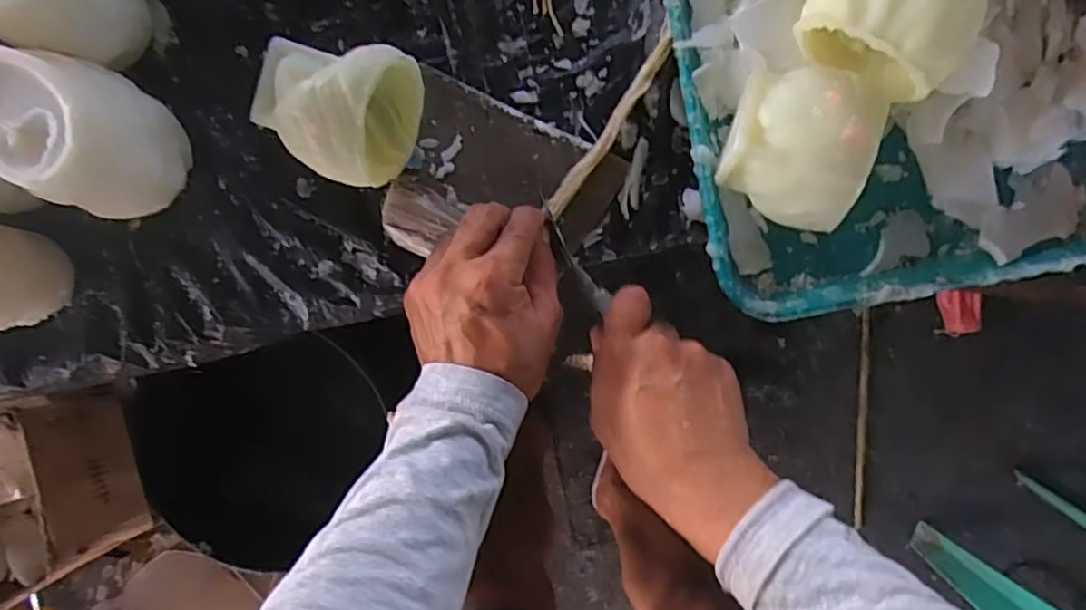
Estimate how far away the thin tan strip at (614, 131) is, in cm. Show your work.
Edge pixels: (670, 36), (551, 215)
Actual span ~ 13.2 cm
Apparent span = sqrt((670 - 551)**2 + (215 - 36)**2) = 215 px
Focal length ~ 650 px
Distance from the camera = focal length * actual span / apparent span = 650 * 13.2 / 215 = 39.9 cm
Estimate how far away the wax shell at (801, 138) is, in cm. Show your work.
Edge pixels: (829, 67), (776, 223)
Actual span ~ 9.1 cm
Apparent span = sqrt((829 - 776)**2 + (223 - 67)**2) = 165 px
Distance from the camera = focal length * actual span / apparent span = 650 * 9.1 / 165 = 35.8 cm
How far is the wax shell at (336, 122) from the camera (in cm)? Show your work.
Edge pixels: (250, 111), (423, 111)
Actual span ~ 10.1 cm
Apparent span = 423 - 250 = 173 px
Distance from the camera = focal length * actual span / apparent span = 650 * 10.1 / 173 = 37.9 cm
